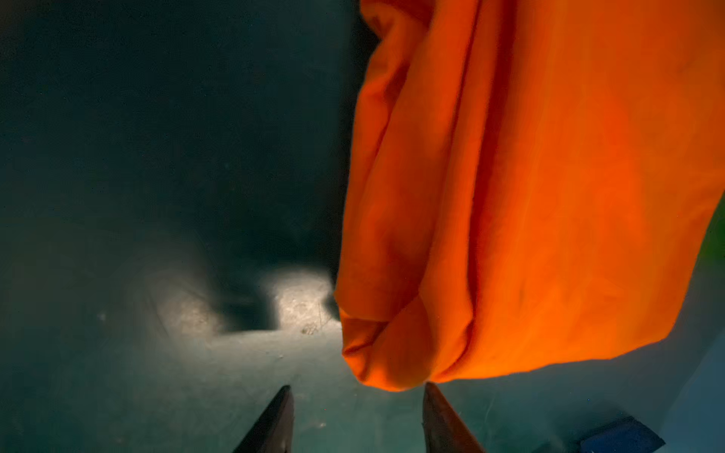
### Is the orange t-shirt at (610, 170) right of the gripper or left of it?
That's right.

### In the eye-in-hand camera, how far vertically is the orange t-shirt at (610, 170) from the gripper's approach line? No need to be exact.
Jog 6 cm up.

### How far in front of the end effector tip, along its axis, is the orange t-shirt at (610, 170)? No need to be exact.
5 cm.

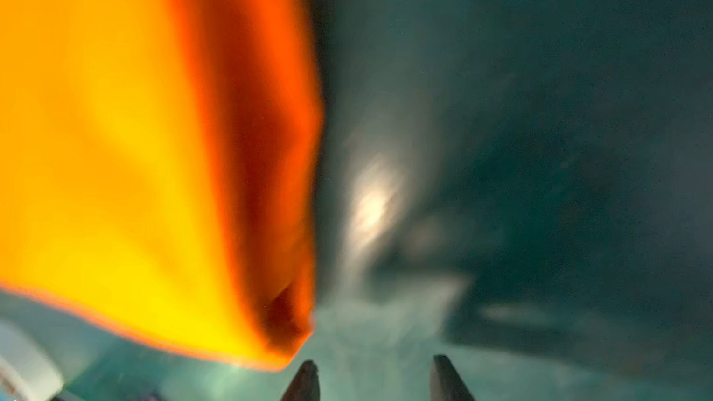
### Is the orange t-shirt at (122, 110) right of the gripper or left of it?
That's left.

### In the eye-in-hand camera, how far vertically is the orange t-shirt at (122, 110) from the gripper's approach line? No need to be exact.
Jog 7 cm up.

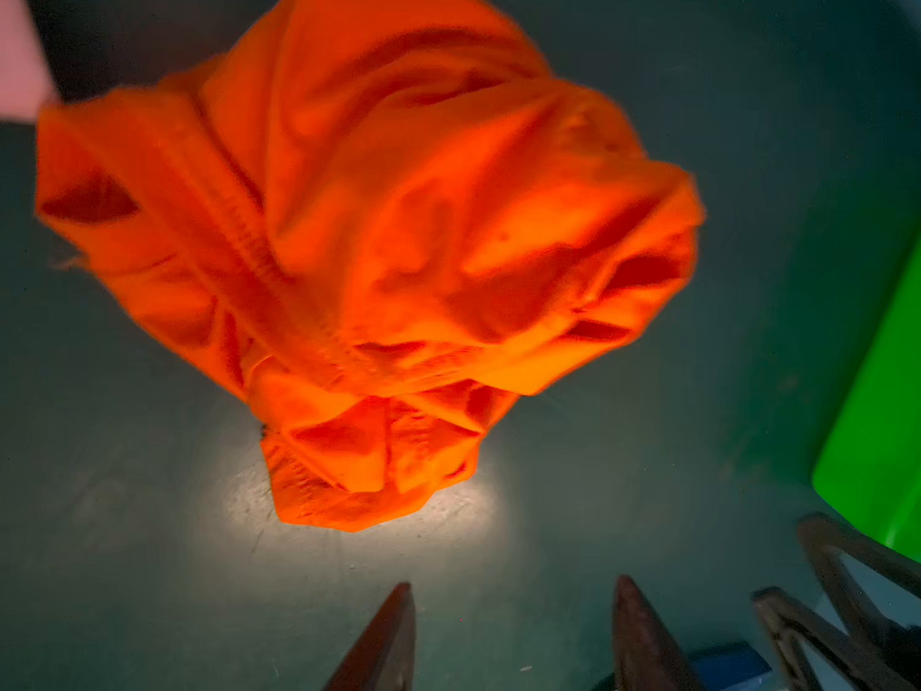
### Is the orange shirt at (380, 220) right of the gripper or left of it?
That's left.

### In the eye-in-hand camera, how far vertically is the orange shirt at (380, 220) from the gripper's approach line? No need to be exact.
Jog 5 cm up.

